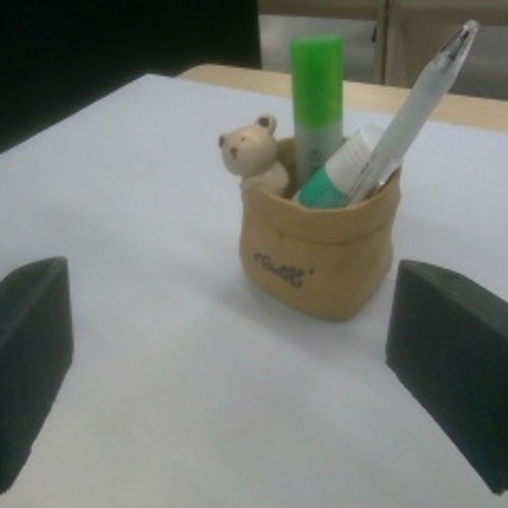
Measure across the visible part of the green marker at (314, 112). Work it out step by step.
Physical size ≈ 2.4 cm
Endpoints: (293, 113), (341, 111)
Size in the image = √((341 - 293)² + (113 - 111)²) = 48 px
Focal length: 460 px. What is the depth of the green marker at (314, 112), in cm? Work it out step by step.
Depth = focal length · physical size / size in the image = 460 · 2.4 / 48 = 23.0 cm
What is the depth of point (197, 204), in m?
0.36
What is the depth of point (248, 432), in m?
0.21
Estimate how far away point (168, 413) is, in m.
0.23
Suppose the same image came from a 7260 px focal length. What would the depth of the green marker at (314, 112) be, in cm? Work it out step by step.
Depth = focal length · physical size / size in the image = 7260 · 2.4 / 48 = 363.0 cm
